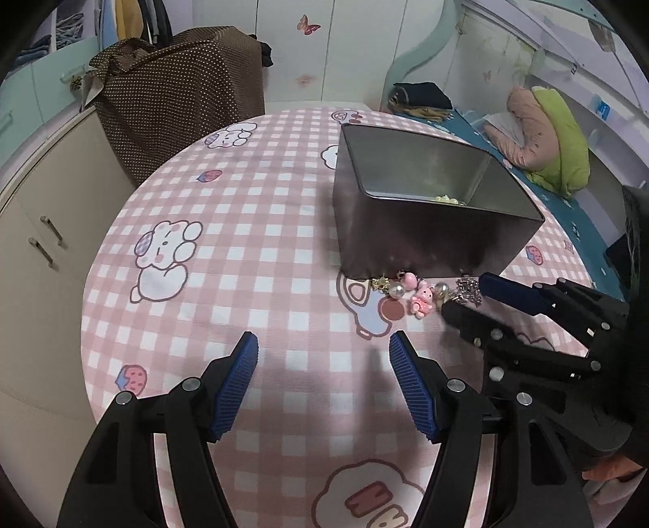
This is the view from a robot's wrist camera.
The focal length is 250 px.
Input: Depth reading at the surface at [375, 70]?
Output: Approx. 1121 millimeters
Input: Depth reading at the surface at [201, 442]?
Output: Approx. 50 millimeters
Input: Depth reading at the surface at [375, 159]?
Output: Approx. 191 millimeters
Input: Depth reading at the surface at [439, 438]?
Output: Approx. 60 millimeters
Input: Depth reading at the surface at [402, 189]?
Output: Approx. 220 millimeters
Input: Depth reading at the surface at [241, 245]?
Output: Approx. 176 millimeters
